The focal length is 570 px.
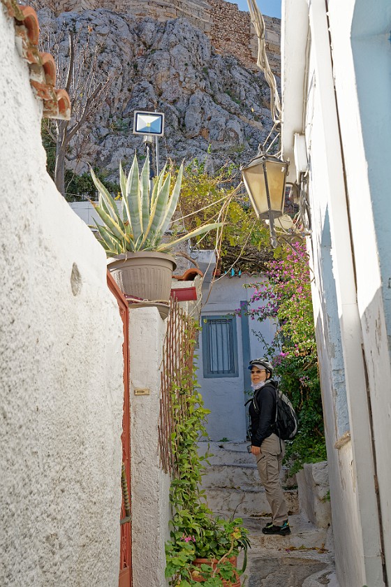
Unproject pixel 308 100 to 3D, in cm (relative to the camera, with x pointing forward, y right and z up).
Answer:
(408, 80, 137)

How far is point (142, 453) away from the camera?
3.26 m

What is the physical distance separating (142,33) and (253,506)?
83.8 ft

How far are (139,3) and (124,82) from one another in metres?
7.29

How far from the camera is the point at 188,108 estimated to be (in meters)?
24.7

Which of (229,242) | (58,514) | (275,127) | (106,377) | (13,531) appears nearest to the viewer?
(13,531)

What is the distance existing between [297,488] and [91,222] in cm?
556

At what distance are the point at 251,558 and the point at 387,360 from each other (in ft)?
10.5

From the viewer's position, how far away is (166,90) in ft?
83.1

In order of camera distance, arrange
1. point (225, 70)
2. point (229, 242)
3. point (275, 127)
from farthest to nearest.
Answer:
1. point (225, 70)
2. point (229, 242)
3. point (275, 127)

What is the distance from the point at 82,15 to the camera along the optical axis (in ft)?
85.6

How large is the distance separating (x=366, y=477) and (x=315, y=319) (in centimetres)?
305

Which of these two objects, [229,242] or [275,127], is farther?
[229,242]

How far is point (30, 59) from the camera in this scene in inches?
63.9

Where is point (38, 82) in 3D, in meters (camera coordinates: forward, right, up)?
(1.69, -0.46, 0.62)

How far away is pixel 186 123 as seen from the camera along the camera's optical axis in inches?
953

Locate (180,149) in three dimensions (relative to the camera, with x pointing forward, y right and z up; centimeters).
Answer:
(2277, -60, 573)

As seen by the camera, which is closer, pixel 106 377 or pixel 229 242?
pixel 106 377

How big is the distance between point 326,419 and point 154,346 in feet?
6.69

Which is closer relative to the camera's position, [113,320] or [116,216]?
[113,320]

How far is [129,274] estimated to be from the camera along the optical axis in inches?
144

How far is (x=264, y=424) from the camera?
5.69 metres

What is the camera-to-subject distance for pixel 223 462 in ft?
28.3
